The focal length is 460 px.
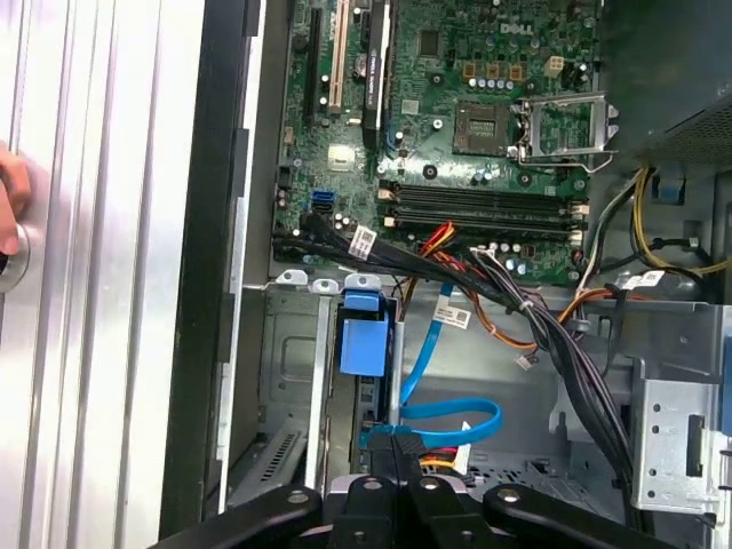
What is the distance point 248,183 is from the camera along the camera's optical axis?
0.209 metres

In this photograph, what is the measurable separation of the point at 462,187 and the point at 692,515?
0.249 meters

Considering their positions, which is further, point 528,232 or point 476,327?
point 476,327

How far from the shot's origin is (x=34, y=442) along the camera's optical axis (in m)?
0.380

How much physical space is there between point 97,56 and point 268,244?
0.228 meters

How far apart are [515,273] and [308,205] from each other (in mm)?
171

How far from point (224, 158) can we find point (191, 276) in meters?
0.055

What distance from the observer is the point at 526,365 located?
1.200 feet

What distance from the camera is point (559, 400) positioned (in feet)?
1.012

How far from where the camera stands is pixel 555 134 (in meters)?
0.359

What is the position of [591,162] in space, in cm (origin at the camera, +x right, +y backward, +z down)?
(17.2, -33.9, -8.8)

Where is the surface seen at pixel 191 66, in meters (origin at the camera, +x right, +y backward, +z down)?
(-0.147, -0.385, -0.182)

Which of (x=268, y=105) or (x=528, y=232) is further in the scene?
(x=528, y=232)

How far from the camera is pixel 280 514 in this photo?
0.333 ft

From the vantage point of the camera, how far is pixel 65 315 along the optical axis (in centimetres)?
38.2

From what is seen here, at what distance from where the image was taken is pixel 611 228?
36.3 cm

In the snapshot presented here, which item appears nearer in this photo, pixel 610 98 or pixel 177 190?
pixel 610 98
